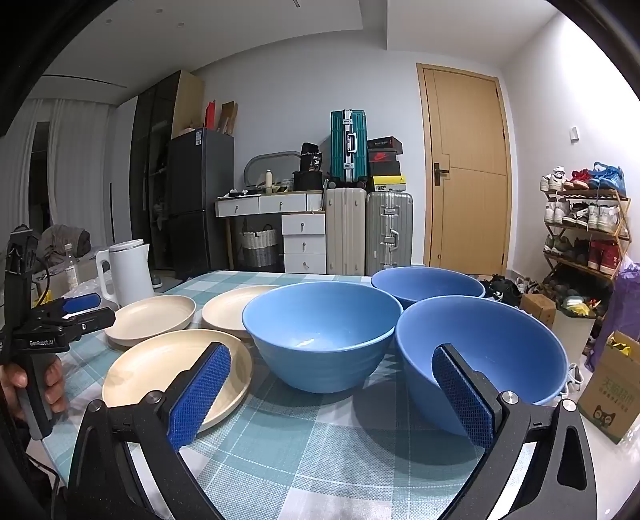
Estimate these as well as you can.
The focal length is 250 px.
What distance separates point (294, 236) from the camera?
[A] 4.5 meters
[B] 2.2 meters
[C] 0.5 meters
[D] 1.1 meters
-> B
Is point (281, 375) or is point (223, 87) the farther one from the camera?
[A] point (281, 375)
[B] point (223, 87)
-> B
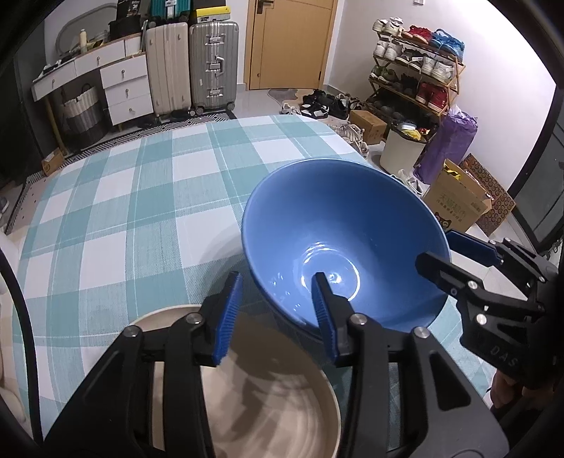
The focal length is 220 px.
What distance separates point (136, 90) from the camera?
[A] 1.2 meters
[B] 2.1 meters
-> A
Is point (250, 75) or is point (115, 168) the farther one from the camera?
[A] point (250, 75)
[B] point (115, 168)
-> A
